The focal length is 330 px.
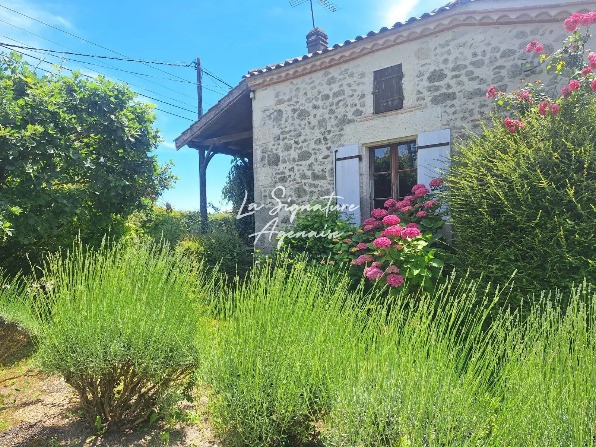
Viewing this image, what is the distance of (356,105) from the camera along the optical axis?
6121 millimetres

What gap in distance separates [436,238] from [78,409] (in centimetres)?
432

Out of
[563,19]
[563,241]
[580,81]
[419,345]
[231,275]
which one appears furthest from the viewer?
[231,275]

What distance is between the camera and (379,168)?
6.07m

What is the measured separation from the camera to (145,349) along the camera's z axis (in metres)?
2.49

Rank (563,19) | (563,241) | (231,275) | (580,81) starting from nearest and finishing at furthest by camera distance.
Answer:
(563,241), (580,81), (563,19), (231,275)

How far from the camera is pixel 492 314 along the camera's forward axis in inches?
132

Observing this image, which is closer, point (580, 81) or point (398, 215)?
point (580, 81)

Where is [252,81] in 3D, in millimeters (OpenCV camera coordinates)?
(-980, -3085, 7230)

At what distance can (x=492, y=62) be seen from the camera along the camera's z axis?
4.93m

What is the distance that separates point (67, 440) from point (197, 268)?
1970mm

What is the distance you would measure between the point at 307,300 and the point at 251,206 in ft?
17.7

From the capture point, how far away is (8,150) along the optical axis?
14.3ft

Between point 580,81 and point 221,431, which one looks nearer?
point 221,431

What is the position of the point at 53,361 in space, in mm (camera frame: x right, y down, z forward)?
(-1726, 973, 2354)

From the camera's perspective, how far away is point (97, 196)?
5406 mm

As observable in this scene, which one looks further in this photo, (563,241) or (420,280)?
(420,280)

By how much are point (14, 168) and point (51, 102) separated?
3.70 feet

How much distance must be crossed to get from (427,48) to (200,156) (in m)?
6.01

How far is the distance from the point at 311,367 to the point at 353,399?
41 centimetres

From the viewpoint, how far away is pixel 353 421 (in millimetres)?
1732

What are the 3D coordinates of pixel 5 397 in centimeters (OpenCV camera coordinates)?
(-286, 170, 326)

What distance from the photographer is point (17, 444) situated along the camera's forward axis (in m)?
2.49
